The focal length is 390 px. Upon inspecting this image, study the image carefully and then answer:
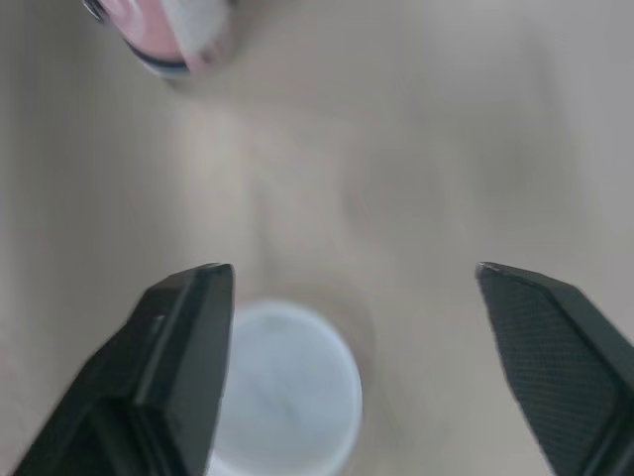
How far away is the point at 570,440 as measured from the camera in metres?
0.065

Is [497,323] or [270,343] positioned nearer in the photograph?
[497,323]

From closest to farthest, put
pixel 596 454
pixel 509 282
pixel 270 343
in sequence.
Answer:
pixel 596 454
pixel 509 282
pixel 270 343

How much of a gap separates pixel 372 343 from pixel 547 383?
0.072m

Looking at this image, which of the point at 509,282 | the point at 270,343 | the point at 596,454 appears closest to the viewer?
the point at 596,454

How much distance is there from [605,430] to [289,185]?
0.403ft

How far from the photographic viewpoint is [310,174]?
0.512 ft

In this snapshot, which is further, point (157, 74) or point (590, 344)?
point (157, 74)

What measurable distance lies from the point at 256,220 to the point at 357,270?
44mm

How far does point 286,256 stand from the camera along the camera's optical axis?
0.490 ft

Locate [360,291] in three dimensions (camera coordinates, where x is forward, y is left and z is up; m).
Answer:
(0.144, -0.016, -0.019)

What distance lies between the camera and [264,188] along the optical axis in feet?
0.512

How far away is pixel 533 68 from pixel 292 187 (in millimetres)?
111

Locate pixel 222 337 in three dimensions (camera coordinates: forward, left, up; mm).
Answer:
(85, 21, -22)

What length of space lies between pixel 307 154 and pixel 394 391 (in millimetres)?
96

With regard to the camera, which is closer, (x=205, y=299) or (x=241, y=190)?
(x=205, y=299)

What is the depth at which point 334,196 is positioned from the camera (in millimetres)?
153

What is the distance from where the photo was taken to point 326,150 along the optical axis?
0.517ft

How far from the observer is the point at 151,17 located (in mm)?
136

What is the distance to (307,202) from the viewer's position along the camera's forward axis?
0.154 metres

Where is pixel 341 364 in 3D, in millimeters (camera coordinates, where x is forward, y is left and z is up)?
(136, -8, -44)

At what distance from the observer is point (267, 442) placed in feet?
0.434

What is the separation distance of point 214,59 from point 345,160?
0.072 meters
